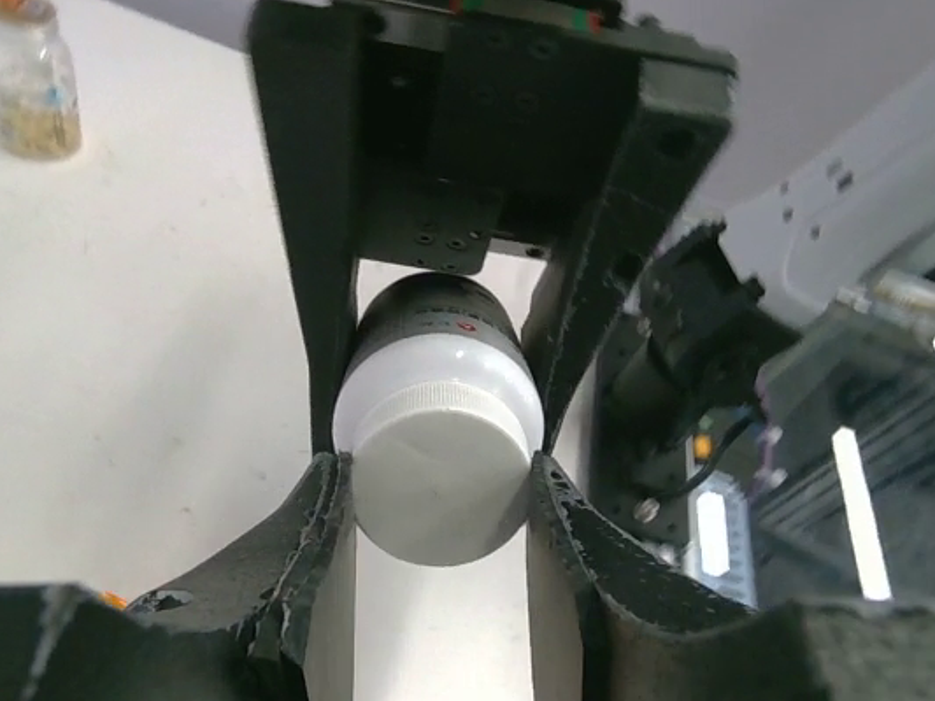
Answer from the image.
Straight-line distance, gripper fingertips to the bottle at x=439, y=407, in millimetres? 19
